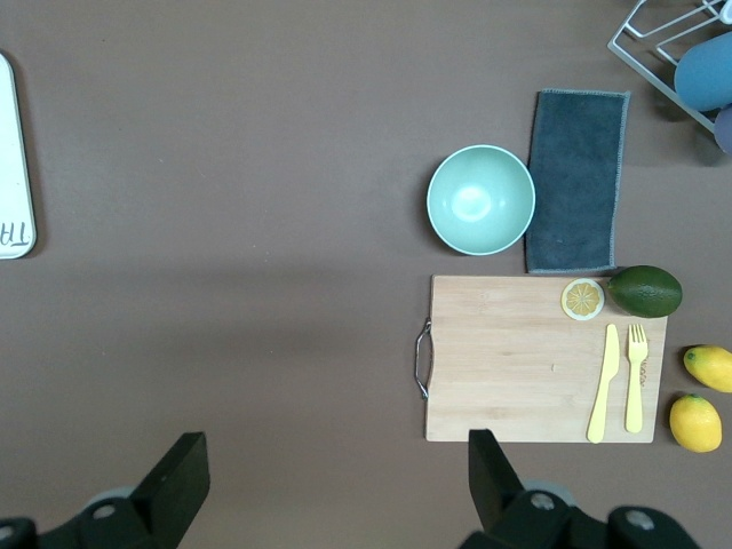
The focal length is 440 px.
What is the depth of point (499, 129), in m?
0.579
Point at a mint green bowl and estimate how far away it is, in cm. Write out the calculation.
Pixel: (482, 197)
Endpoints: (480, 144), (480, 254)
Apparent size = 254 - 144 = 110 px
Real size ≈ 13.5 cm
Distance from the camera = focal length · real size / apparent size = 440 · 13.5 / 110 = 54.0 cm
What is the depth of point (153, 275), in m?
0.594
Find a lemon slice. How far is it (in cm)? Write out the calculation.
Pixel: (583, 296)
Endpoints: (562, 299), (604, 299)
Apparent size = 604 - 562 = 42 px
Real size ≈ 5.8 cm
Distance from the camera = focal length · real size / apparent size = 440 · 5.8 / 42 = 60.8 cm
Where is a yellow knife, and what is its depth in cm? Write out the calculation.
Pixel: (611, 363)
Endpoints: (595, 443), (616, 328)
Apparent size = √((616 - 595)² + (443 - 328)²) = 117 px
Real size ≈ 16.8 cm
Distance from the camera = focal length · real size / apparent size = 440 · 16.8 / 117 = 63.2 cm
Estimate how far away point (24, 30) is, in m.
0.551
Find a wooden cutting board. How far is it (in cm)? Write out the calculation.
Pixel: (517, 365)
Endpoints: (432, 357), (661, 360)
Apparent size = √((661 - 432)² + (360 - 357)²) = 229 px
Real size ≈ 32.3 cm
Distance from the camera = focal length · real size / apparent size = 440 · 32.3 / 229 = 62.1 cm
